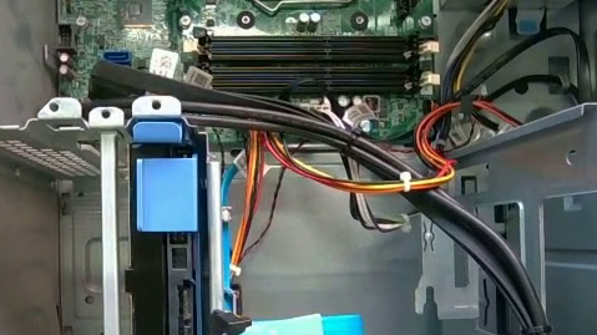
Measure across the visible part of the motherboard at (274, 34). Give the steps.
Physical span ≈ 24.1 cm
Edges: (60, 34), (433, 34)
Apparent span = 433 - 60 = 373 px
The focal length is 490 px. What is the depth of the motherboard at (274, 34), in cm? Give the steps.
Depth = focal length × physical span / apparent span = 490 × 24.1 / 373 = 31.7 cm
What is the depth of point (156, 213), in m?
0.175
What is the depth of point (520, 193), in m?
0.239
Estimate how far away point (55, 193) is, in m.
0.317
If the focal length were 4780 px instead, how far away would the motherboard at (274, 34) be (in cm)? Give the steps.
Depth = focal length × physical span / apparent span = 4780 × 24.1 / 373 = 308.8 cm
